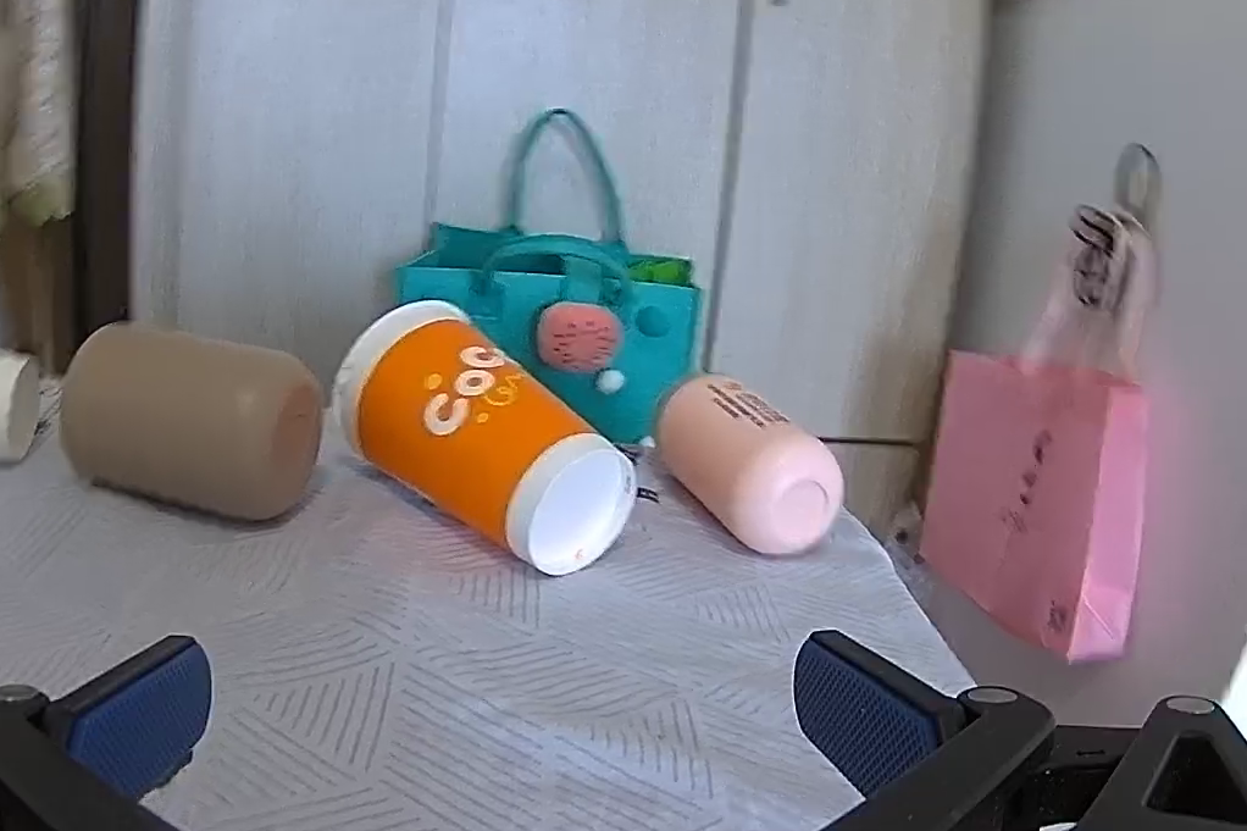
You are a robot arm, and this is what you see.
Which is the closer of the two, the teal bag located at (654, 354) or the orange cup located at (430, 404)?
The orange cup sits closer.

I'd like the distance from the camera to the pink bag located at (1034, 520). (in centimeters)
That's 79.6 cm.

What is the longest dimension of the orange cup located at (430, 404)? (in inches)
I'd guess 6.0 in.

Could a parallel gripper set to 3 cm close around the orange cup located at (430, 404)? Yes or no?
No

